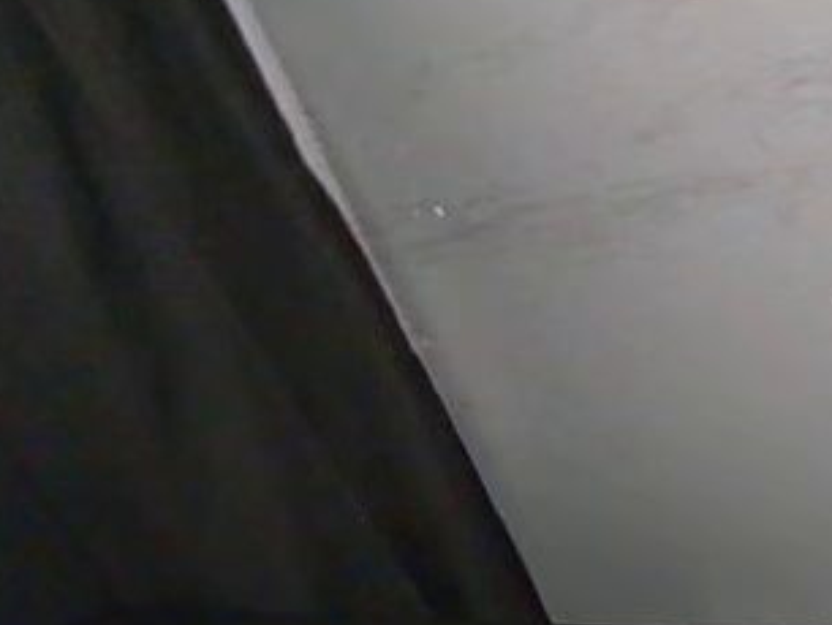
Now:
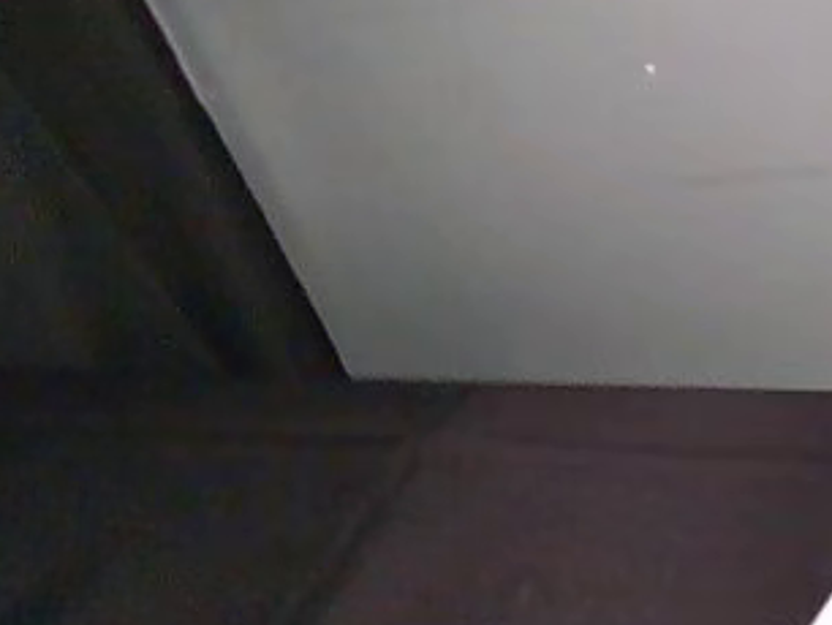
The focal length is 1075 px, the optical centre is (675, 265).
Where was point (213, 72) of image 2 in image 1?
[426, 323]
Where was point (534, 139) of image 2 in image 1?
[726, 375]
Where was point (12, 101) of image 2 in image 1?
[253, 360]
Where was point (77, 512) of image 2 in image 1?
out of view
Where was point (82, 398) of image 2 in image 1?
out of view
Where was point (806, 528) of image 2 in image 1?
out of view
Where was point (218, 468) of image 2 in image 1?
out of view
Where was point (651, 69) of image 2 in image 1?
out of view
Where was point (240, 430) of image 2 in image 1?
out of view
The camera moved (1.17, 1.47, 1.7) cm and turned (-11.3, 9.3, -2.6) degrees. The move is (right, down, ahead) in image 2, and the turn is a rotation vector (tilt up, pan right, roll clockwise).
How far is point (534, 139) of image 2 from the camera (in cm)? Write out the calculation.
Same point in image 1: (726, 375)
Lens distortion: small
Corrected for the turn = (726, 375) rotated by (11.3, -9.3, 2.6) degrees = (550, 160)
Disparity in y = 160 - 139 = 21 px
Pixels from centre = 160 - 265 = -105 px
Depth = (focal length × move down - pixels from centre × move ahead) / disparity = (1075 × 1.47 - (-105) × 1.7) / 21 = (1580.25 - (-178.5)) / 21 = 1758.75 / 21 = 83.8 cm
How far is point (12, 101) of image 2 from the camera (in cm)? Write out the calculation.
Same point in image 1: (253, 360)
Lens distortion: too large to triangulate
Depth ≈ 83.9 cm
